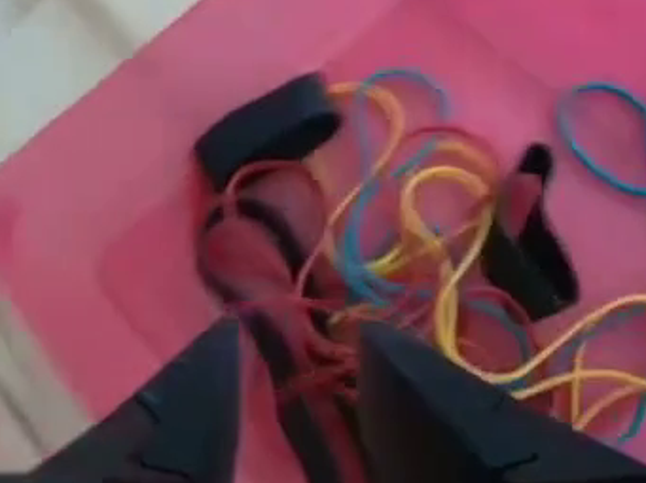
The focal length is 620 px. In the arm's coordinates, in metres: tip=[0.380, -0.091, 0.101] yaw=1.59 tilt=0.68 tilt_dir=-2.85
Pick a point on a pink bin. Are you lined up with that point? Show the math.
Pink bin: pixel (546, 0)
Going straight down, the gripper lands at: (349, 391)
Error right in the picture ≈ 0.084 m
Error up in the picture ≈ 0.150 m
Picture right, in the arm's axes = (cos(yaw), sin(yaw)) = (cos(1.59), sin(1.59)) = (-0.019, 1.000)
Picture up, in the arm's axes = (-sin(yaw), cos(yaw)) = (-1.000, -0.019)
Move = error right * picture right + error up * picture up = 0.084 * (-0.019, 1.000) + 0.150 * (-1.000, -0.019) = (-0.152, 0.081) m
Goal = tip + move = (0.380, -0.091) + (-0.152, 0.081) = (0.228, -0.010) m
Length of the move = sqrt((-0.152)^2 + 0.081^2) = 0.172 m
Lined up (within 0.02 m)? 0.172 >= 0.02, so no
